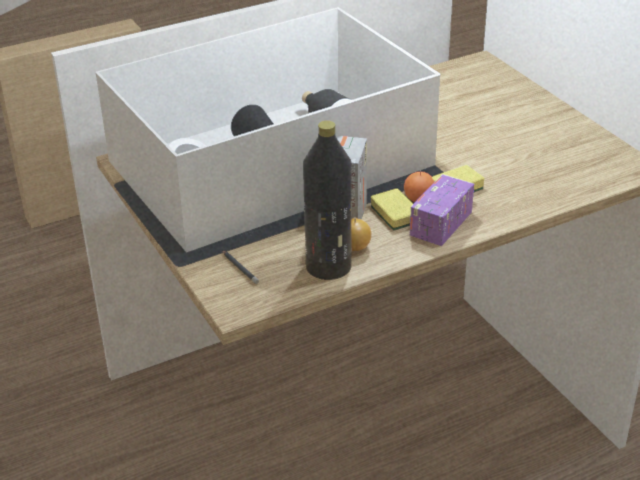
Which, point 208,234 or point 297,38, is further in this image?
point 297,38

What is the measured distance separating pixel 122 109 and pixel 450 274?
151.9cm

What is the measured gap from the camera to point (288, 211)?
7.218ft

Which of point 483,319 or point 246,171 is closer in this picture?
point 246,171

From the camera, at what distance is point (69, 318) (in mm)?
3262

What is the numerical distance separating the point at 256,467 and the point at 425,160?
0.956m

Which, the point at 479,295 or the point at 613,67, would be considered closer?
the point at 613,67

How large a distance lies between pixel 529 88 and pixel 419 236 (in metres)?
0.695

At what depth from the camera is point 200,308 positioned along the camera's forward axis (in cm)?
199.8

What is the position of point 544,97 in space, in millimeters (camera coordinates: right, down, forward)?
(541, -343, 2598)

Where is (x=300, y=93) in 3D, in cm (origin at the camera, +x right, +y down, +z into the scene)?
(-4.7, -34.9, 257.2)

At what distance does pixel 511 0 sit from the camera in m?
2.649

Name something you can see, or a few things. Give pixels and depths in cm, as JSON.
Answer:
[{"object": "pen", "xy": [241, 267], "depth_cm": 205.5}, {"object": "box", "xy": [441, 210], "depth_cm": 209.3}]

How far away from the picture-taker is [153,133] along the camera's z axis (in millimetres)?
2055

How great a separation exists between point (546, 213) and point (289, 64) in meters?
0.712

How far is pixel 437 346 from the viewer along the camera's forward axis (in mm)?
3134

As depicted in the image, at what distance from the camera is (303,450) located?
2.815 meters

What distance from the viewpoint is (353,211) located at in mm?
2133
